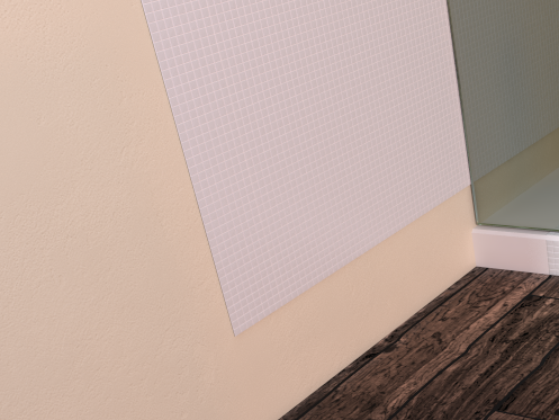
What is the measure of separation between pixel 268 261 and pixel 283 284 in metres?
0.08

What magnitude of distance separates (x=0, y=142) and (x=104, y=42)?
29 cm

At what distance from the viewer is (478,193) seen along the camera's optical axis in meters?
2.94

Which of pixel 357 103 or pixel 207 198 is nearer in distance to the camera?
pixel 207 198

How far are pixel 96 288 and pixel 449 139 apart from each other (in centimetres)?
128

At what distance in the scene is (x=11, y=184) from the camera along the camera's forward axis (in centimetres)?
176

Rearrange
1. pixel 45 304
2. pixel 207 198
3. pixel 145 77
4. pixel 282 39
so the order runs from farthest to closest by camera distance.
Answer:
pixel 282 39 → pixel 207 198 → pixel 145 77 → pixel 45 304

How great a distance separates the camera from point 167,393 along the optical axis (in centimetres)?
208

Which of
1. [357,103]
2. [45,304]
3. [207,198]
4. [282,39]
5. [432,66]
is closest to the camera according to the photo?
[45,304]

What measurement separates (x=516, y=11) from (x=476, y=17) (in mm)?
124

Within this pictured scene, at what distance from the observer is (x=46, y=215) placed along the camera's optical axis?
1822 millimetres

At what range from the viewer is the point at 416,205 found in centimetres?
273

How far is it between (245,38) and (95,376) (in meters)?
0.77

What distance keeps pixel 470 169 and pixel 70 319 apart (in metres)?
1.45

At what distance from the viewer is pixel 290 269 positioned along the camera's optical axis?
234 cm

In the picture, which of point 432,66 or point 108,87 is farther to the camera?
point 432,66

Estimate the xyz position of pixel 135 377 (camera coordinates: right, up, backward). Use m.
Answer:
(-0.29, -0.34, -2.01)

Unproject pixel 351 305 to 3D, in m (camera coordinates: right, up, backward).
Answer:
(0.18, -0.24, -2.54)

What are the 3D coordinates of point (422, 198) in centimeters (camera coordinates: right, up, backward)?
(39, 3, -275)

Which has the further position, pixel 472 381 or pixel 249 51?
pixel 472 381

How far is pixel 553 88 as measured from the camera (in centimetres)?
265

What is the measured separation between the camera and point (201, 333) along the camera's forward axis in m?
2.14

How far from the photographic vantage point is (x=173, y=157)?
2.04 meters
